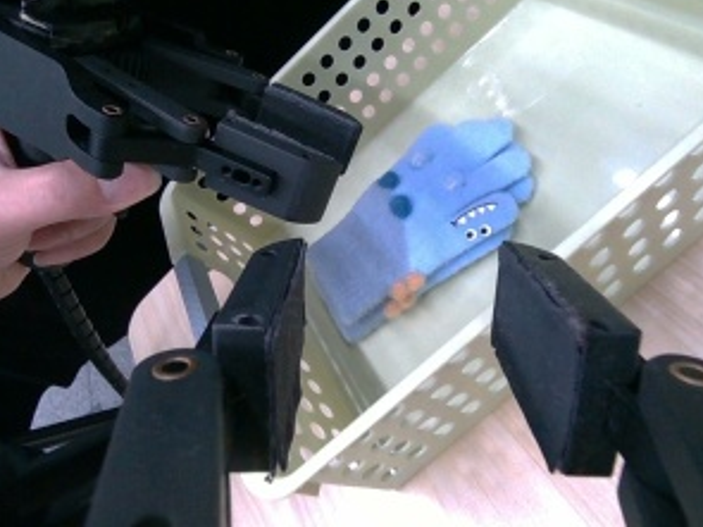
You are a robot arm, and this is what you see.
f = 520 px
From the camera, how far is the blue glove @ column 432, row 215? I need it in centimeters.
The distance from the camera to the blue glove @ column 432, row 215 is 27.2 cm.
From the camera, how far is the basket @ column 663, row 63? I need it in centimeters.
The distance from the camera to the basket @ column 663, row 63 is 26.2 cm.
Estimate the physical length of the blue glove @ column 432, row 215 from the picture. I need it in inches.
The maximum extent of the blue glove @ column 432, row 215 is roughly 5.1 in.
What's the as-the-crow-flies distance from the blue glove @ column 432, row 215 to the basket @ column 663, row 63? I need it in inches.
A string stretched from the blue glove @ column 432, row 215 to the basket @ column 663, row 63 would measure 5.5 in.
